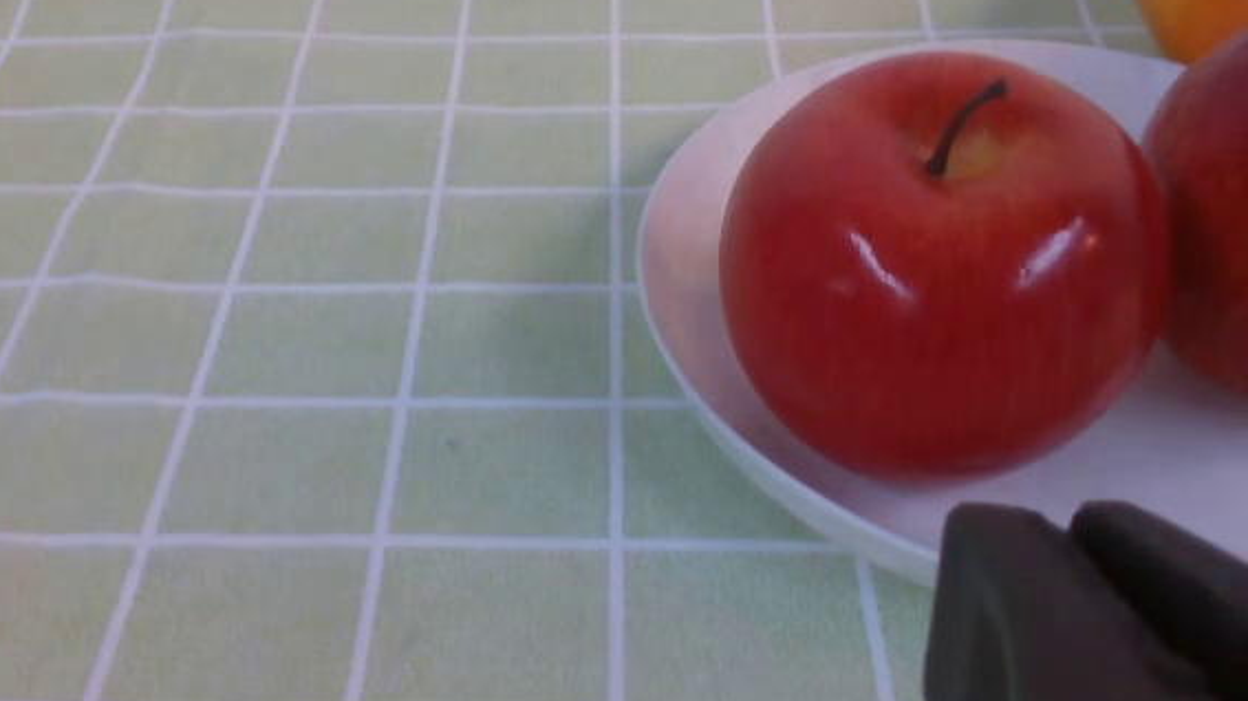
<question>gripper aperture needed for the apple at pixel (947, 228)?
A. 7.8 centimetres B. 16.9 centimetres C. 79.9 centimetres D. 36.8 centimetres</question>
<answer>A</answer>
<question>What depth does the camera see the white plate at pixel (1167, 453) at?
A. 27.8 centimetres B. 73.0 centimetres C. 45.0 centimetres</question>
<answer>A</answer>
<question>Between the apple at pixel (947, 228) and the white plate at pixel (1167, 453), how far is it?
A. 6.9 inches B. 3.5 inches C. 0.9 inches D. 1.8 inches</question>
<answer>B</answer>
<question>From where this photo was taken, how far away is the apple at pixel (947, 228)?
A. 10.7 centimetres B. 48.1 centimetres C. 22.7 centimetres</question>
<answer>C</answer>
